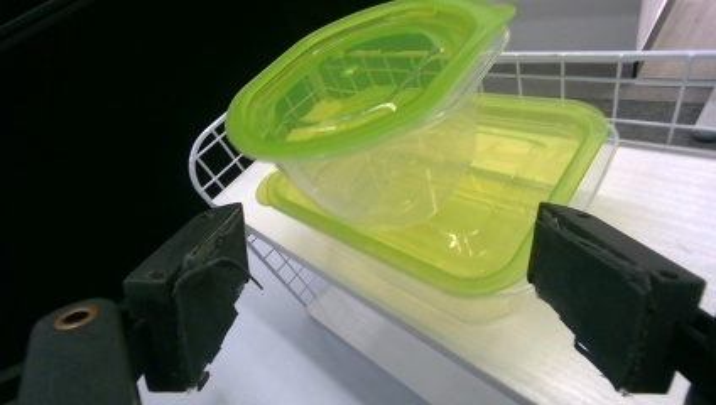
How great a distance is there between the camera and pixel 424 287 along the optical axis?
18.5 cm

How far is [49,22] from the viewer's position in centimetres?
83.0

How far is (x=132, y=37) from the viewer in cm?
95.0

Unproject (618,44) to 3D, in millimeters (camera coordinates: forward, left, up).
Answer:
(1397, -1004, 604)

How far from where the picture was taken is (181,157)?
3.737 ft

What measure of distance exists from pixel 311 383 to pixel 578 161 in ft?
1.15

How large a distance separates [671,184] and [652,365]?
0.15m

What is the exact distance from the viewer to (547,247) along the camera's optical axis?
86 mm

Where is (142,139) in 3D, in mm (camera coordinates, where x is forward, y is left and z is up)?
(1046, 615, 180)

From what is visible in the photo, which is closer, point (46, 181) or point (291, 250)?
point (291, 250)

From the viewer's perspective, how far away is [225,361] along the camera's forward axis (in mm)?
448

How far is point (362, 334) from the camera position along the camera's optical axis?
15.26 inches

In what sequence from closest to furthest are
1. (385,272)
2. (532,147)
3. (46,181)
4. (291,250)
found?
1. (532,147)
2. (385,272)
3. (291,250)
4. (46,181)

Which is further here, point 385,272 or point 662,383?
point 385,272

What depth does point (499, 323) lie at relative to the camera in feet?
0.52

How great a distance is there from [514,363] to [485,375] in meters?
0.01

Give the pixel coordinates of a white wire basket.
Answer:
(211,161)

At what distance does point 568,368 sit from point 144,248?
1.24m

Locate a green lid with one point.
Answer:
(499, 211)
